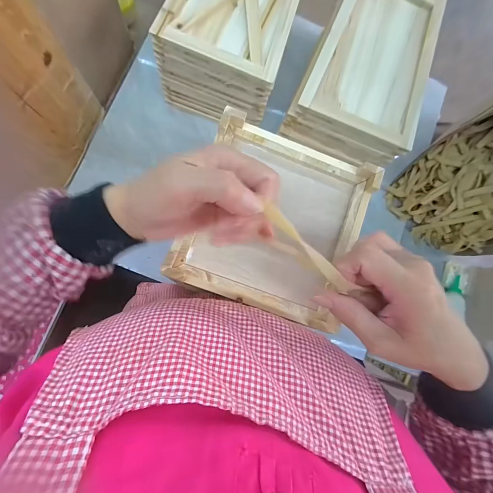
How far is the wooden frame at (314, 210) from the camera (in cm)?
33.2
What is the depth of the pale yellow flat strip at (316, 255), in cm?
20.9
